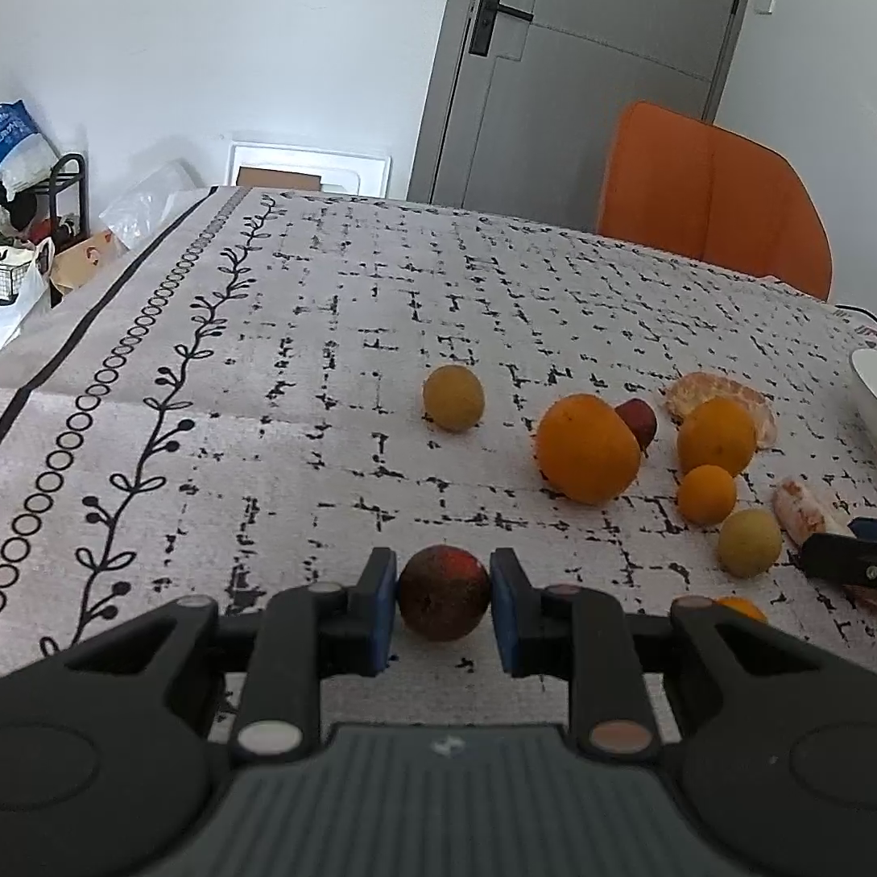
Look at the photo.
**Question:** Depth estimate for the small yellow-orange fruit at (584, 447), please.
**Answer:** 0.214 m

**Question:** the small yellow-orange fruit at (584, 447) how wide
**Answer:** 0.042 m

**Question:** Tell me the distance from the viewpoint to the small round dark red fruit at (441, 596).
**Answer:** 0.139 m

